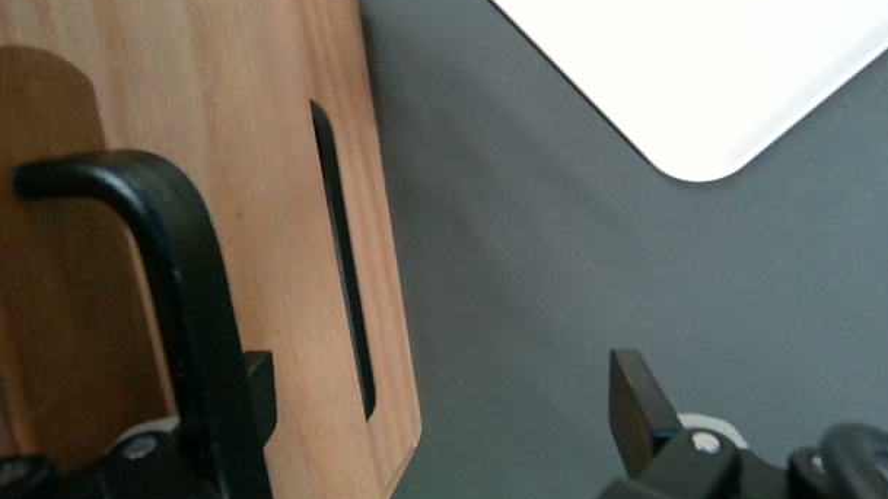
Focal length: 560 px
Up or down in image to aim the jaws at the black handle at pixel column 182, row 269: up
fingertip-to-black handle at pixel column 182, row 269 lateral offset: left 4.4 centimetres
